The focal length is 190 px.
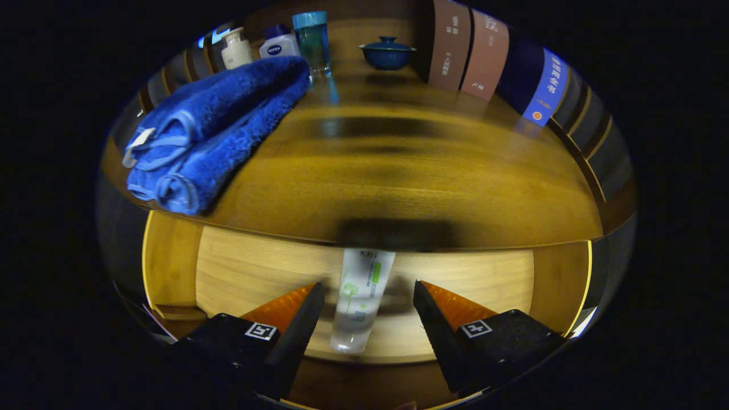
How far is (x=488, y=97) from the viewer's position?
0.150 metres

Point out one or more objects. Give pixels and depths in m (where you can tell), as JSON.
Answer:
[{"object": "open wooden drawer", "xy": [239, 273], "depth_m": 0.178}, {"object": "countertop", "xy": [410, 176]}]

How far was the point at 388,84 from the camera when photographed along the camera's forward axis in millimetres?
163

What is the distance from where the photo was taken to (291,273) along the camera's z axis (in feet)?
0.589

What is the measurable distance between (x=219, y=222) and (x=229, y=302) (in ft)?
0.577

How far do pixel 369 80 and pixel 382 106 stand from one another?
0.084 meters

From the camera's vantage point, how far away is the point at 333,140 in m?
0.110

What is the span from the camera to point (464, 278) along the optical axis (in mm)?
169

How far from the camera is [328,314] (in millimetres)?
160

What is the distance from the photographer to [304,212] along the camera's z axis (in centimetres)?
8.4

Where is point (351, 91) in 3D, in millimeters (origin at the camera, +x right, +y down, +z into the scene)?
(-19, -145, 155)

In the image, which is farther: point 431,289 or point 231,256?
point 231,256

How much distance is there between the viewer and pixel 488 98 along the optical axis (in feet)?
0.493

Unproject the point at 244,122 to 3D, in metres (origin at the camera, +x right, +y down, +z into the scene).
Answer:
(-0.086, -0.070, 0.092)

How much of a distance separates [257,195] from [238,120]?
6.4 cm

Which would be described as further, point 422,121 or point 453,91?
point 453,91

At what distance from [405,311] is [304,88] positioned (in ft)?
0.905

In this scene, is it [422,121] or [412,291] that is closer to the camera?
[422,121]
